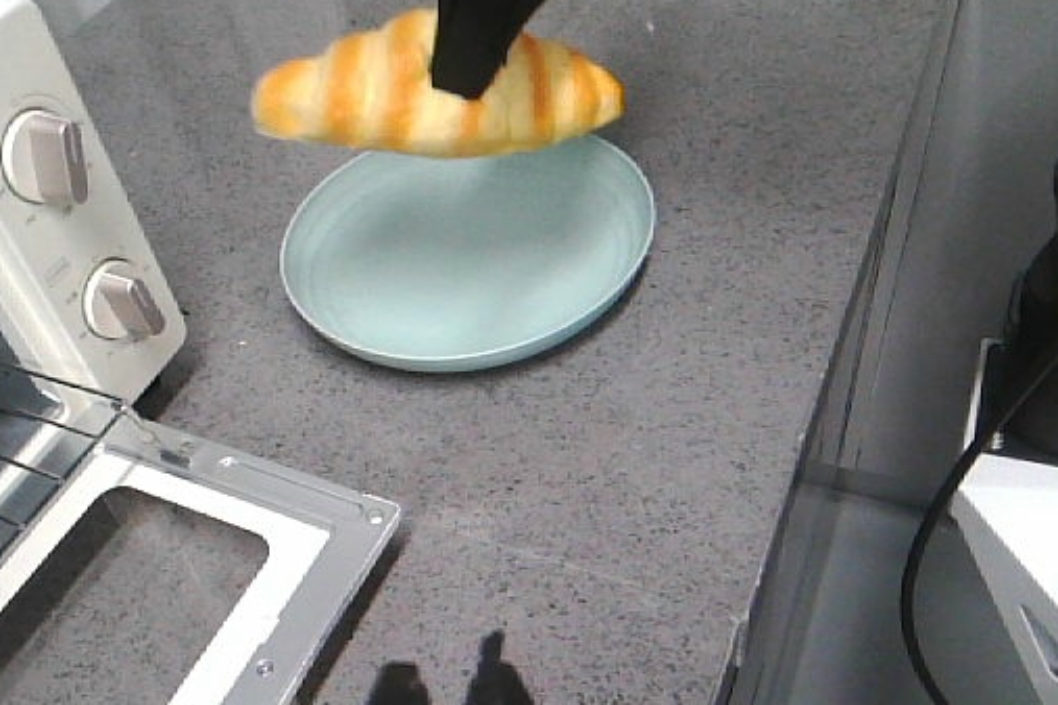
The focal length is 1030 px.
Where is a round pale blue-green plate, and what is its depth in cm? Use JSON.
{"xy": [424, 263], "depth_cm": 56.0}
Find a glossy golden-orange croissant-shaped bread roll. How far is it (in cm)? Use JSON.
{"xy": [364, 92], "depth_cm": 42.1}
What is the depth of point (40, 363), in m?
0.441
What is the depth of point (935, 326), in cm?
90.4
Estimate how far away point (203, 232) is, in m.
0.622
